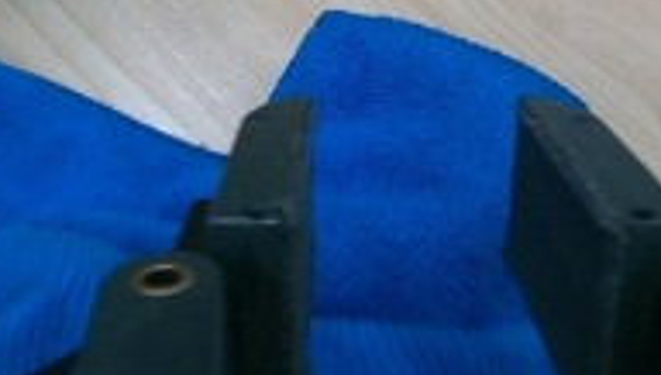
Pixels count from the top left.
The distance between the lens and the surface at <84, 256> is 147 mm.
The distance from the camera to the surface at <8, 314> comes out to 140 mm.
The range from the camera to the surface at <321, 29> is 206 mm.
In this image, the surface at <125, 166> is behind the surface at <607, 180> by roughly 112 mm.
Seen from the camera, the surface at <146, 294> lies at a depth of 69 mm.
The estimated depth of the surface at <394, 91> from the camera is 196 mm.
